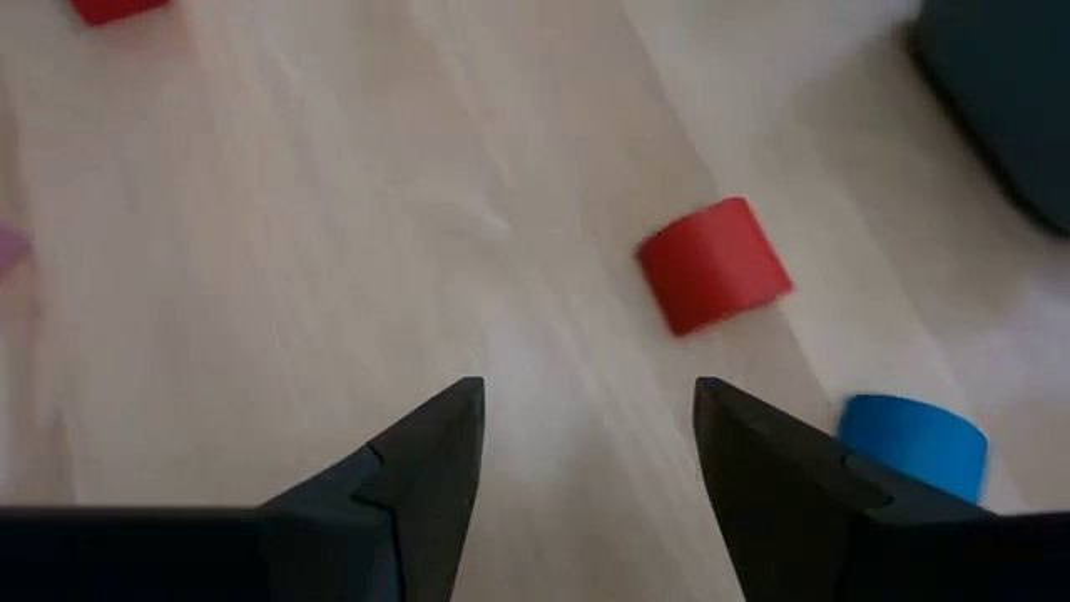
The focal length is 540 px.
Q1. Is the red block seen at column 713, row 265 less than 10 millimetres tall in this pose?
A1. no

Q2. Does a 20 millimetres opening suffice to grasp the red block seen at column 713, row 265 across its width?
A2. no

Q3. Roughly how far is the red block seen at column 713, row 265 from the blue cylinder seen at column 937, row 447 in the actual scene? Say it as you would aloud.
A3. seventy-three millimetres

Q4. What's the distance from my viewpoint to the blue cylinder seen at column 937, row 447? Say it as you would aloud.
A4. one hundred thirty-seven millimetres

